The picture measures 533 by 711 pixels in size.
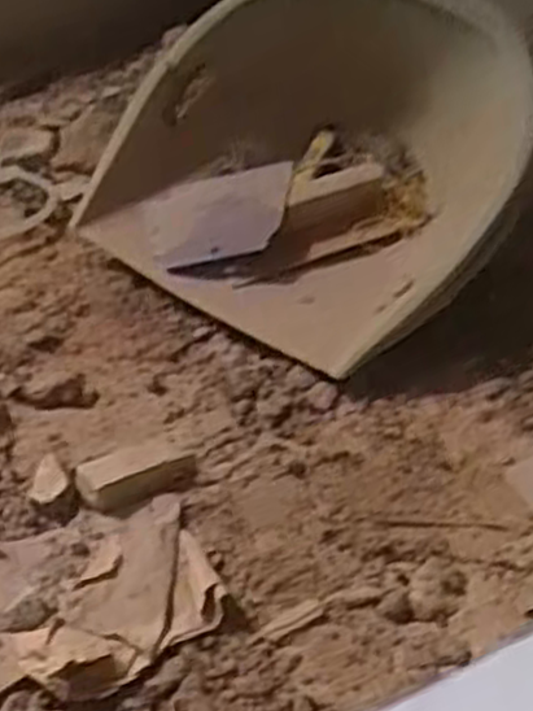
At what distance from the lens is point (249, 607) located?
73.8cm

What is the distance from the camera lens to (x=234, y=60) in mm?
1193

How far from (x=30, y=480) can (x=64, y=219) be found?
0.47 m

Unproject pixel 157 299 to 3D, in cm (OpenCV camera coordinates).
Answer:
(-11.7, -5.9, 108.9)

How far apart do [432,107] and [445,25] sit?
0.300 ft

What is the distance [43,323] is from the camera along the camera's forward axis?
104.0 cm

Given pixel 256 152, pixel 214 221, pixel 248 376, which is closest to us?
pixel 248 376

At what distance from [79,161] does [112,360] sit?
0.45 metres

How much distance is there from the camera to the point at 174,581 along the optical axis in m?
0.74

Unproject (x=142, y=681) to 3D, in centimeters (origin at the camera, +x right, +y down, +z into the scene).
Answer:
(-8.6, 22.3, 66.9)

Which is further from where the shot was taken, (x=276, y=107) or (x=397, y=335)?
(x=276, y=107)

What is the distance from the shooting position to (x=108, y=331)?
1.04 meters

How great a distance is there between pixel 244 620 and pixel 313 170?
60.3 centimetres

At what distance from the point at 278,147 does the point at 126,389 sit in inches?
17.37

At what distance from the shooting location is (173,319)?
1.06 metres

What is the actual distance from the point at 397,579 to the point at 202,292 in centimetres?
41.9

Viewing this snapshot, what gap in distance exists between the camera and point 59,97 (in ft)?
4.85

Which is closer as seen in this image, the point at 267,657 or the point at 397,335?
the point at 267,657

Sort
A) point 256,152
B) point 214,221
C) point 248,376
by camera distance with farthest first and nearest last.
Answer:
point 256,152, point 214,221, point 248,376

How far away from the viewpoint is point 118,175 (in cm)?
122.5

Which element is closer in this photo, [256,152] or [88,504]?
[88,504]

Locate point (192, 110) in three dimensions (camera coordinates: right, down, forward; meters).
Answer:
(-0.086, -0.281, 1.202)

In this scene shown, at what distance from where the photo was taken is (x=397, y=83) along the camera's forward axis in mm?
1240
